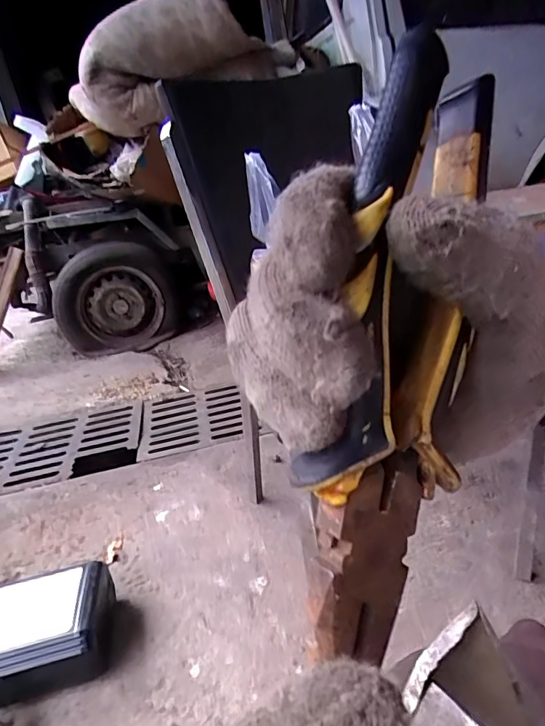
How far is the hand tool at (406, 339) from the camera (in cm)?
13.6
